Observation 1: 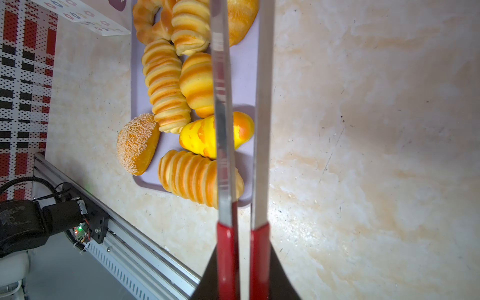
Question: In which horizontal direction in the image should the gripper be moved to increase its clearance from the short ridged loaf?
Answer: right

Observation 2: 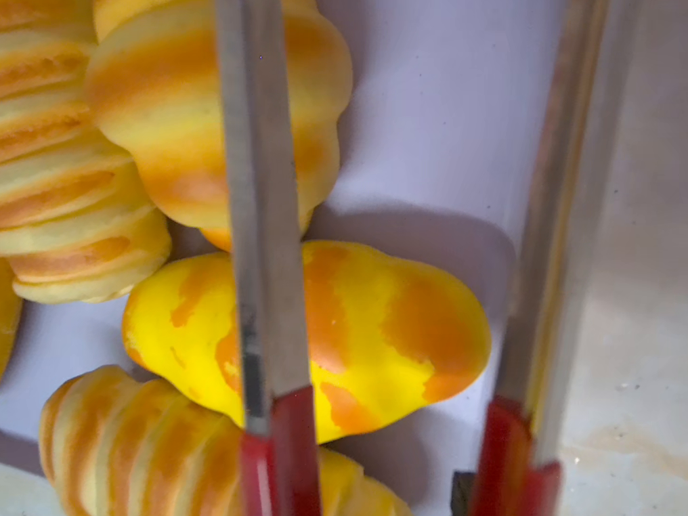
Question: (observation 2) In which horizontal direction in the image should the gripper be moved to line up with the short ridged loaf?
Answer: left

